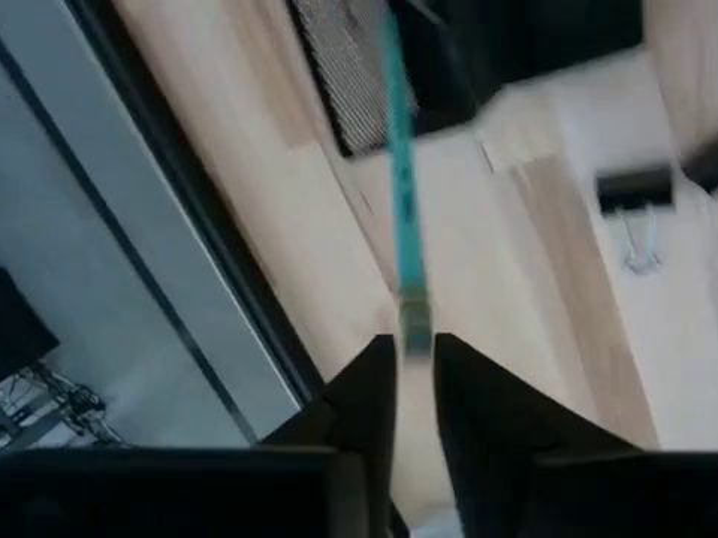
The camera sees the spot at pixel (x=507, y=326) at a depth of 0.30 meters.
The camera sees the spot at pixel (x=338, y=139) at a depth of 0.29 meters.
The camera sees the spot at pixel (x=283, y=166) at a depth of 0.31 meters.
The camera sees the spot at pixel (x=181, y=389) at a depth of 2.04 meters.
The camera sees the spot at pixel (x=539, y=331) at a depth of 0.29 meters.
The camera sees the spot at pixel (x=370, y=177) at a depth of 0.29 meters.
